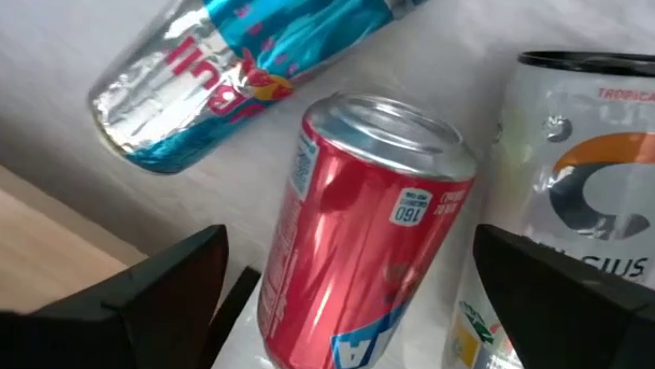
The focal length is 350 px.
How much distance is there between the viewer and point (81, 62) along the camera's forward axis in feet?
0.633

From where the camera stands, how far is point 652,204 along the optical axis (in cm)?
9.7

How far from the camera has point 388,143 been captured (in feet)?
0.348

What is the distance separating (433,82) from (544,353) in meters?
0.115

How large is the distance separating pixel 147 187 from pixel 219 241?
5.86 inches

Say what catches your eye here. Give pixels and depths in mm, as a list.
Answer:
- red cola can (355, 247): 112 mm

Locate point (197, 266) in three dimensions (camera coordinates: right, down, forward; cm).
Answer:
(-3.0, 1.9, 8.0)

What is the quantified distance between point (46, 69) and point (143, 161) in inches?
5.10

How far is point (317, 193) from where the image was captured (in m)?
0.112

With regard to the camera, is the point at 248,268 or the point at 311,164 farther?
the point at 248,268

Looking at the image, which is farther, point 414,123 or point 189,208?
point 189,208

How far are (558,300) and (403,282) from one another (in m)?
0.050

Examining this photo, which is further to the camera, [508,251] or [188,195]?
[188,195]

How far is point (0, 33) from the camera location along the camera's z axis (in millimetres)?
197

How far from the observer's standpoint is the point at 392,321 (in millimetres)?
133

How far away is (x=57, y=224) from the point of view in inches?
6.89

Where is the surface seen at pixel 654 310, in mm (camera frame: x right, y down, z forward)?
(59, 23, 63)

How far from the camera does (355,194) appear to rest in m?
0.105
